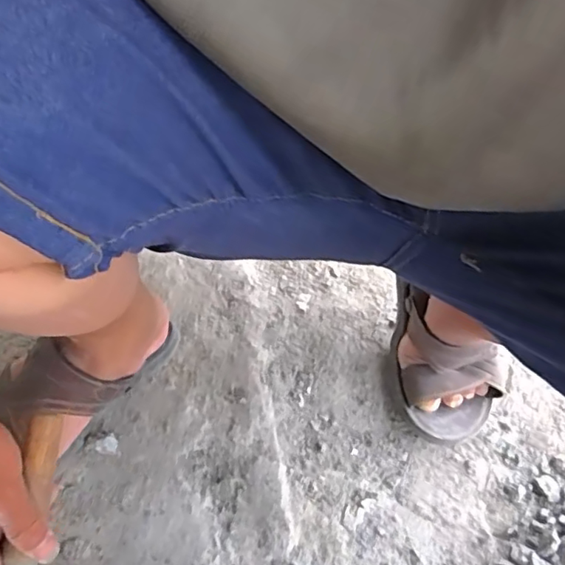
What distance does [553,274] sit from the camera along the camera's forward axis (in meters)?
0.310

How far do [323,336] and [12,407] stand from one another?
0.328 m

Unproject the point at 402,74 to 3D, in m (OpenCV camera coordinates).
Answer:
(0.043, -0.074, 0.207)

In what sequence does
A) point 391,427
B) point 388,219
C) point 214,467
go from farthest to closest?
point 391,427, point 214,467, point 388,219

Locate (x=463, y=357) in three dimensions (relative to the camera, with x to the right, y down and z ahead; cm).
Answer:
(18.1, 7.6, 56.6)

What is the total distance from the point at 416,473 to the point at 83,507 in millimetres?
320

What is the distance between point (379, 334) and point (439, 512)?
201mm

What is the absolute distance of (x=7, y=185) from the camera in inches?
6.04

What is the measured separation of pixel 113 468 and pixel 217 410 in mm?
112

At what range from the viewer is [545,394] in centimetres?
62.1

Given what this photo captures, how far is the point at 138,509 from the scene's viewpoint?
0.485 metres

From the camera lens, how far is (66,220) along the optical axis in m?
0.181

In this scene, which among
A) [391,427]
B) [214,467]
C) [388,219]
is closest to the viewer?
[388,219]

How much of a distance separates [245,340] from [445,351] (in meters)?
0.208

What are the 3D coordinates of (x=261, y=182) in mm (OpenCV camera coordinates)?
(-10, -47, 271)

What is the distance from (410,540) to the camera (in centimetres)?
51.4

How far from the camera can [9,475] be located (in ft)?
1.136

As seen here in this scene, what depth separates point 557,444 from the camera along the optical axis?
1.922 feet

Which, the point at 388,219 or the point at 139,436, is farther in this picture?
the point at 139,436

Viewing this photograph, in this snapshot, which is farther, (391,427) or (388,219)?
(391,427)

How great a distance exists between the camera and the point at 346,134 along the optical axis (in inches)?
8.82

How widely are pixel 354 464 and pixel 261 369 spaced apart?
13.6 cm
